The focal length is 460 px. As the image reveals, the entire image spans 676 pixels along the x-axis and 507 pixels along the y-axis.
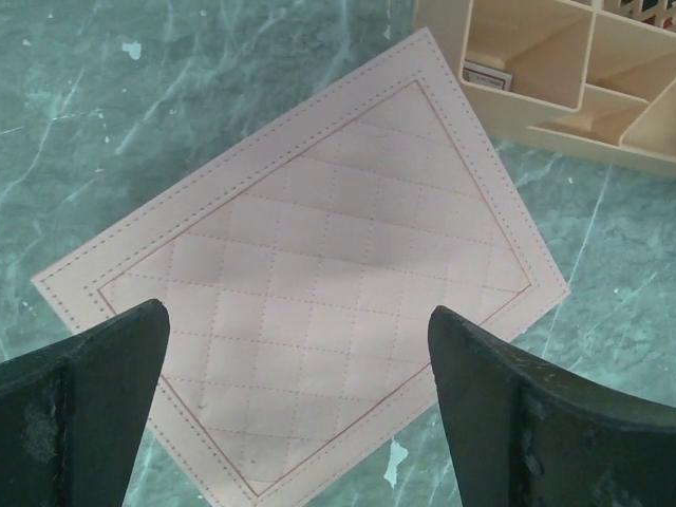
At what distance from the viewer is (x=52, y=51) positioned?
282 millimetres

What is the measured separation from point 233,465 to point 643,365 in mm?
385

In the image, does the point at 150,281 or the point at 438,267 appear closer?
the point at 150,281

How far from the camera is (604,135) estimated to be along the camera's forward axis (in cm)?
36.2

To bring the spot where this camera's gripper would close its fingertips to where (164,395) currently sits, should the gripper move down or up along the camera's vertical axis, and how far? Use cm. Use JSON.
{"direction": "down", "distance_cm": 5.0}

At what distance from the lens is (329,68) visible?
0.331 meters

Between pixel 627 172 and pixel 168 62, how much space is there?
385 mm

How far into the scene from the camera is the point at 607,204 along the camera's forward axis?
0.402m

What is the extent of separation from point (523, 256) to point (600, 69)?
0.187 m

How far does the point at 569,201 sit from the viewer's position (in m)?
0.392

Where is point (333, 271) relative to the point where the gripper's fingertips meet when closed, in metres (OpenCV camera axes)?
(0.011, -0.009, 0.084)

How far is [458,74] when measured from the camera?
26.2 cm

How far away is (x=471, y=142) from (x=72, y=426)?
0.733 ft

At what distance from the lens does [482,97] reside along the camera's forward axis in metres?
0.279

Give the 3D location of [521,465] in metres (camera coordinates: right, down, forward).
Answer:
(0.033, 0.038, 0.082)

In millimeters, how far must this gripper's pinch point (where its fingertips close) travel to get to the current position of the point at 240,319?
82

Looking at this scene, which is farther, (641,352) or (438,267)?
(641,352)

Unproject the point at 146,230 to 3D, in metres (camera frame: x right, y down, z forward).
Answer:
(-0.089, -0.011, 0.207)

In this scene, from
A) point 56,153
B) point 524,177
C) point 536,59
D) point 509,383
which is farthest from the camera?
point 524,177

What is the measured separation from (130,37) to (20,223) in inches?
5.57

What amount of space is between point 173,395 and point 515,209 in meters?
0.205

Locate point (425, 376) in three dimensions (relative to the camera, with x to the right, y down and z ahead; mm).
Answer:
(47, 67, 249)

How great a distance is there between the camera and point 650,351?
0.424 m

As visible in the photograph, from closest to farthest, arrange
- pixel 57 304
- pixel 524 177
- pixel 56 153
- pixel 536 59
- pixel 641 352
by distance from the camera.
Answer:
pixel 57 304 → pixel 56 153 → pixel 536 59 → pixel 524 177 → pixel 641 352

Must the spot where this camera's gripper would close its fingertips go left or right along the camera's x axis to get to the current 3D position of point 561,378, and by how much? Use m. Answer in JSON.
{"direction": "right", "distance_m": 0.056}

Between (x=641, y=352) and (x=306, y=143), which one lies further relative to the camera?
(x=641, y=352)

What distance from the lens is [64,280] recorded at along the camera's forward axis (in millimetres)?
198
